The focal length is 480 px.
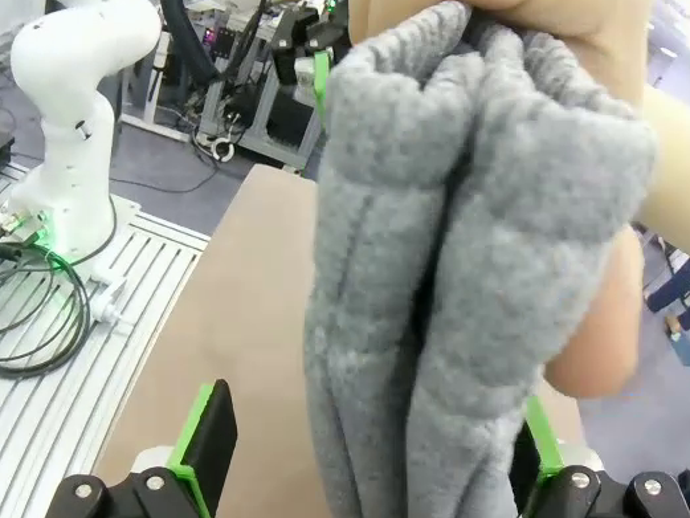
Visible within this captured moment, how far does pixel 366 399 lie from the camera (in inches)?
3.42

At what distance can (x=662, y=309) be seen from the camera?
2.94 meters

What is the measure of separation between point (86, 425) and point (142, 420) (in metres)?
0.17

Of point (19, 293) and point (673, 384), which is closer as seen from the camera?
point (19, 293)

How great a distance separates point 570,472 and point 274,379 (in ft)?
1.51

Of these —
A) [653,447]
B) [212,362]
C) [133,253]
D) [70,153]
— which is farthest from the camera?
[653,447]

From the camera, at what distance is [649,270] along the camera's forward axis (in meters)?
3.36

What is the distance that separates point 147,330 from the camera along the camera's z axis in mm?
666

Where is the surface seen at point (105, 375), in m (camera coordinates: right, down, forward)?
(-0.327, 0.157, 0.585)

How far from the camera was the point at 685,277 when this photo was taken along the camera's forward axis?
2625 millimetres

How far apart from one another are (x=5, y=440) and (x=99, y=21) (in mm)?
529

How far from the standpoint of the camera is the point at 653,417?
2.06m

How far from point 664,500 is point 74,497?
4.66 inches

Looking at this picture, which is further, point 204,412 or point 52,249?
point 52,249

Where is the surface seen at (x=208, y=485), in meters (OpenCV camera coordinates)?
(-0.033, 0.054, 0.104)

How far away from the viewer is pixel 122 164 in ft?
7.27

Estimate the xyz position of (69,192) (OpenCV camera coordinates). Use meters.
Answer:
(-0.415, -0.099, 0.638)

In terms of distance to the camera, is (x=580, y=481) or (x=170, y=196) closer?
(x=580, y=481)

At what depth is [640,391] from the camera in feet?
7.15

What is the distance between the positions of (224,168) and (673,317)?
311.0 cm

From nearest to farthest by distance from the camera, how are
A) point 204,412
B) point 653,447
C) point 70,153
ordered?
point 204,412 < point 70,153 < point 653,447

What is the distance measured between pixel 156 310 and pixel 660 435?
2.42 meters

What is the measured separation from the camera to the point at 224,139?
8.530ft
